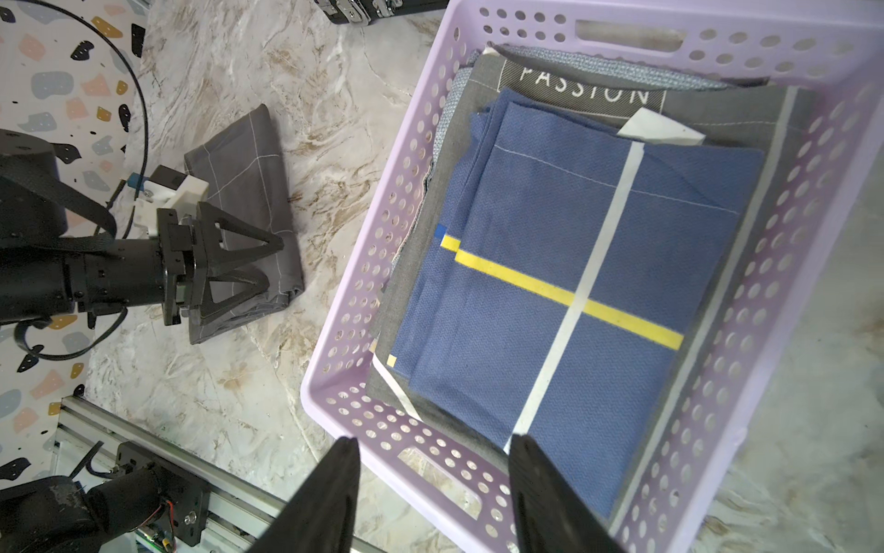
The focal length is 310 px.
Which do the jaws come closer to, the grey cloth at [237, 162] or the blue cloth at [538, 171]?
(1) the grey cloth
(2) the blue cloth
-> (2)
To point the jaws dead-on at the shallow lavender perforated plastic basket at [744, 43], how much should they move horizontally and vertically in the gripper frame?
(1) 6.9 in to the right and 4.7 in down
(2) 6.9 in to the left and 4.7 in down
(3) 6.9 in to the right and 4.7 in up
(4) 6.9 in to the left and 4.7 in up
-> (3)
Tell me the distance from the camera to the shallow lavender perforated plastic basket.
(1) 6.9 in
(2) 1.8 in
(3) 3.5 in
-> (1)
